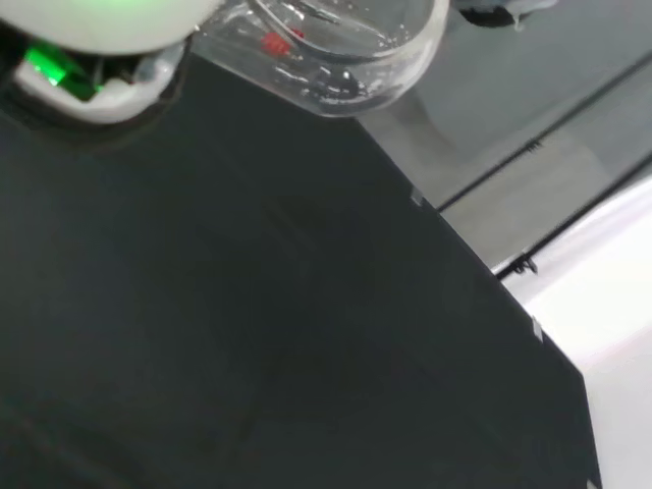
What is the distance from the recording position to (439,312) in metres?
0.726

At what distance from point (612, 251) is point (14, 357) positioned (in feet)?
3.711

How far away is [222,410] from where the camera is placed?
1.359 ft

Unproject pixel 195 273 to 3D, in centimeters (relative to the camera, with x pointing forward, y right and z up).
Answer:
(46.5, -10.0, -2.1)

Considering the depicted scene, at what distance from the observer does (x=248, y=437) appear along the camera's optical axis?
417 mm

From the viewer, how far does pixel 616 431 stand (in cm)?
86.9

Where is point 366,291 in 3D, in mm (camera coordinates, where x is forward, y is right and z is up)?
(630, 38, -47)

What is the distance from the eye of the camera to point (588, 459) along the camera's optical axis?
2.630 ft

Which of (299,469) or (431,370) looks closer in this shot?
(299,469)

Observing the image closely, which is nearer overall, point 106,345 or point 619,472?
point 106,345

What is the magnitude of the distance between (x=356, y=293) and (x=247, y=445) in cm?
23.3

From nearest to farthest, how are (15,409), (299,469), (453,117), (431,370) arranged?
(15,409)
(299,469)
(431,370)
(453,117)

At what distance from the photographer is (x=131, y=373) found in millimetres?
380

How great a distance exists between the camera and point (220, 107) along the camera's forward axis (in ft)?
2.029

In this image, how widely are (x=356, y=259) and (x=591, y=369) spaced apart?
0.554 m

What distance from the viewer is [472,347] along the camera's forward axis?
2.415 ft

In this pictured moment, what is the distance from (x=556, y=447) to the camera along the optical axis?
2.469 ft

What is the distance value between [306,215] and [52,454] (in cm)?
35.6

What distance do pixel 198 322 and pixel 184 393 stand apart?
0.190 feet

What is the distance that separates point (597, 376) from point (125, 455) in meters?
0.826

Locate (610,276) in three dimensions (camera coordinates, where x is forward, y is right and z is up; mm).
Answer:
(1153, 517, -57)

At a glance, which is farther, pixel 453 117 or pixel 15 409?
pixel 453 117

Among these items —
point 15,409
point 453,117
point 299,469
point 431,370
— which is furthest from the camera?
point 453,117
